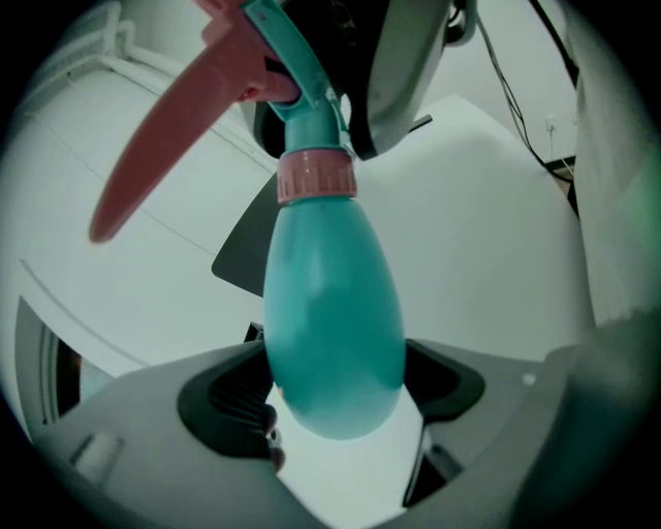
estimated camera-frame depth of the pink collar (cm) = 6.3
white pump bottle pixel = Not visible
